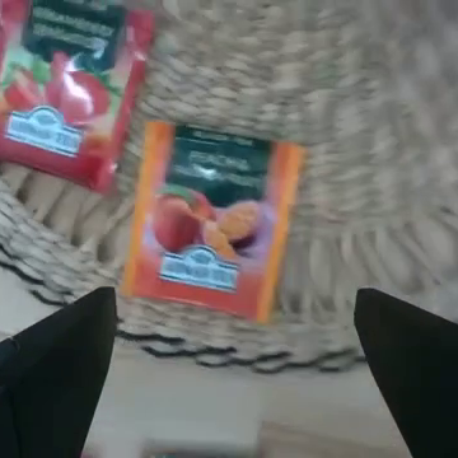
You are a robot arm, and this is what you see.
What do the fingertips have to move, sideways, up/down and forward/back, to reach the red strawberry sachet at 66,68, in inches? Answer: left 2.5, up 2.3 and forward 3.3
What's the straight-line gap from fingertip to the orange peach tea sachet at 219,177, in inches? Leave out the unit. Answer: 2.9
